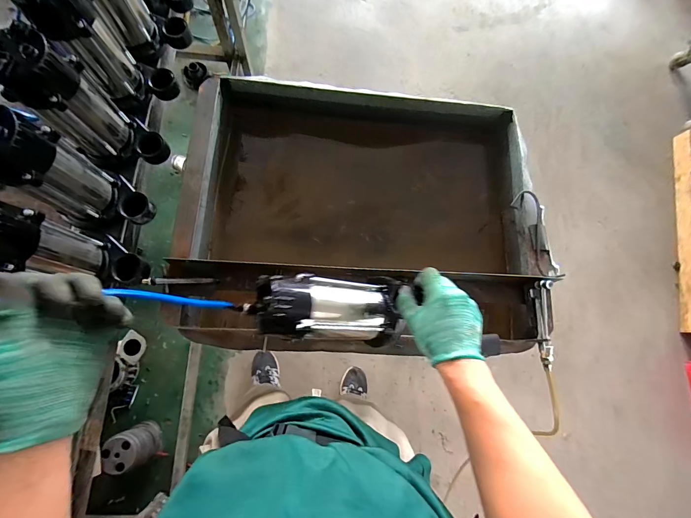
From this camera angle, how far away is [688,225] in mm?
1503

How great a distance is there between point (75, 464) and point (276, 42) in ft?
6.184

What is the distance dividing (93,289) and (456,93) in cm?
191.2

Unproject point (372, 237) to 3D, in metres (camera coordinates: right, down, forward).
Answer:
(0.072, -0.057, 0.872)

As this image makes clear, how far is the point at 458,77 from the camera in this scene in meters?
1.756

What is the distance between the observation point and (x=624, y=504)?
1.344 m

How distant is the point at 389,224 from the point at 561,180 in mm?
1233

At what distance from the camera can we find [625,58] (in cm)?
172.1

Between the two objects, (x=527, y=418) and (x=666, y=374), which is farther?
(x=666, y=374)

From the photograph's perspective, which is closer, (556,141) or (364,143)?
(364,143)

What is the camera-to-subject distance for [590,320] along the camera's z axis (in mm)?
1460

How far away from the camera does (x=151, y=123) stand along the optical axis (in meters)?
0.713

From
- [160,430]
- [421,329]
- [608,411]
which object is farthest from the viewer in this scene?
[608,411]

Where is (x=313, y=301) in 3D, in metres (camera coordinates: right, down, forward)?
(-0.046, 0.061, 0.466)

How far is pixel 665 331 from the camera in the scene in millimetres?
1484

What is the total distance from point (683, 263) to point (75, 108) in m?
2.226

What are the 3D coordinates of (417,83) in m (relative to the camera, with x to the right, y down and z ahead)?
(0.370, -0.904, 1.677)

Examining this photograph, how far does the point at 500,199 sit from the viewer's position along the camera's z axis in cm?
80.0

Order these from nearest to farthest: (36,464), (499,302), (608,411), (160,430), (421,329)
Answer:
(36,464) < (421,329) < (499,302) < (160,430) < (608,411)

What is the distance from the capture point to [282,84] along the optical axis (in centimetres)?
74.8

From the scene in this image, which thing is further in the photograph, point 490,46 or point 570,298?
point 490,46

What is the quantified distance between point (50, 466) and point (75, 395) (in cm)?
5.7

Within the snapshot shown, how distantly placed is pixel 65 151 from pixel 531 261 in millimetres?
859
